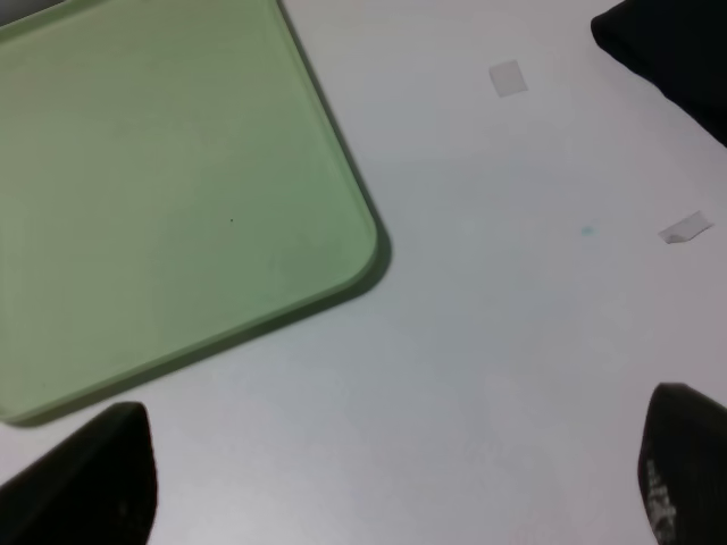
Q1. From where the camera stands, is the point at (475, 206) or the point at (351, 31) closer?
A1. The point at (475, 206) is nearer.

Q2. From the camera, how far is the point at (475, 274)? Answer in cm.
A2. Somewhere near 40.2 centimetres.

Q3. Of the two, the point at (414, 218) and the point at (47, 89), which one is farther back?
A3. the point at (47, 89)

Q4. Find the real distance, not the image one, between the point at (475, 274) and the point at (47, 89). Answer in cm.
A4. Looks like 38.7 centimetres.

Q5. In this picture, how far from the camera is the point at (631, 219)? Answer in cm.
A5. Roughly 40.0 centimetres.

